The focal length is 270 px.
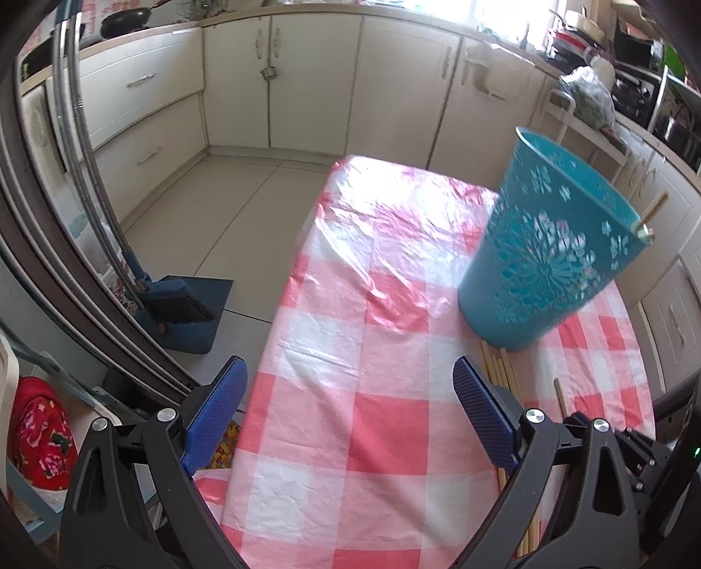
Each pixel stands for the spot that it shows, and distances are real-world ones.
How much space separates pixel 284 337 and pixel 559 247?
196mm

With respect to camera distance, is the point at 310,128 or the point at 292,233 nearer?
the point at 292,233

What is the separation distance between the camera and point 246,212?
0.950 m

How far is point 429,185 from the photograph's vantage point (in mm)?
362

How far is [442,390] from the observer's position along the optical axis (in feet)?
0.604

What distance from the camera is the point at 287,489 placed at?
0.417 feet

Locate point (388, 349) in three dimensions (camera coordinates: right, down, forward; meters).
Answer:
(0.031, 0.050, 0.201)

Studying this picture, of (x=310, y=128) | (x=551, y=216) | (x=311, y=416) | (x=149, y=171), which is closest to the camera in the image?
(x=551, y=216)

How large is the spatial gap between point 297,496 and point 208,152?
153.6 cm

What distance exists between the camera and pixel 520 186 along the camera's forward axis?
136 millimetres

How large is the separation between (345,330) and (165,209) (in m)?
1.115

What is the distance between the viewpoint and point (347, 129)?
1.020m

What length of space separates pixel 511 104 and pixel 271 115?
101.9cm

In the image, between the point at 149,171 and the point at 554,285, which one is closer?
the point at 554,285

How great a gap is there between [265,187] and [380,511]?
114.7 centimetres

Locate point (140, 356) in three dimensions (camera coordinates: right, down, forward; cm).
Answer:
(-29.6, 10.2, 29.0)

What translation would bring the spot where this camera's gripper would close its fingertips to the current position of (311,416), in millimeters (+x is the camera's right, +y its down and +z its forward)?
(-24, 52, 31)

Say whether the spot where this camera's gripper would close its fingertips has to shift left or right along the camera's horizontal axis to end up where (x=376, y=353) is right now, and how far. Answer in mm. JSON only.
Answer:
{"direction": "right", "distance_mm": 21}

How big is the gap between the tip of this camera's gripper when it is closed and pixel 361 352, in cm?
6.9

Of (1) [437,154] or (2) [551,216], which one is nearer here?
(2) [551,216]

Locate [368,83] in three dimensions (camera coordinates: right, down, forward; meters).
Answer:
(0.077, -0.783, 0.838)

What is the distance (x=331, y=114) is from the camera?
973mm

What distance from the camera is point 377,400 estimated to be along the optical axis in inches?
6.88

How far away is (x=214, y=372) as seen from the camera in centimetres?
58.2

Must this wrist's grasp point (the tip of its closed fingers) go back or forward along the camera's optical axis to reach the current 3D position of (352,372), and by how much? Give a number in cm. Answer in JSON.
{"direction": "forward", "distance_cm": 5.5}

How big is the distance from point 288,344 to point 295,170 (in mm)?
1147

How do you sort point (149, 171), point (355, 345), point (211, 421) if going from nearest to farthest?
point (211, 421) → point (355, 345) → point (149, 171)
